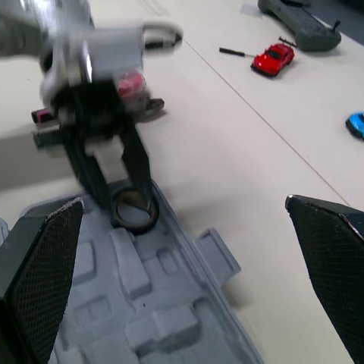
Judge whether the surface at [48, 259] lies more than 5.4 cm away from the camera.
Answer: yes
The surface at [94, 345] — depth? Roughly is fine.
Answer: Maybe 19 cm.
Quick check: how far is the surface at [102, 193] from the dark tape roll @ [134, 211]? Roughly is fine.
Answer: 5 cm or so.
